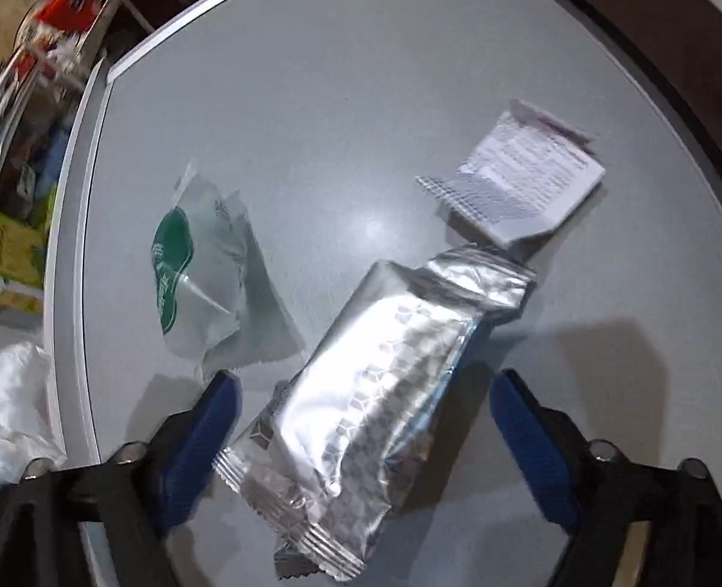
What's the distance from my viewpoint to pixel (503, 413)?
around 10 cm

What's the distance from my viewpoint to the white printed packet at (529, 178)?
around 12 cm

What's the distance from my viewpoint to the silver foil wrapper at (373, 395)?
around 10 cm

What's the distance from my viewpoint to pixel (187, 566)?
around 13 cm

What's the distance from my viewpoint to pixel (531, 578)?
around 9 cm

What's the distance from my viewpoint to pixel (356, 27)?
around 18 cm

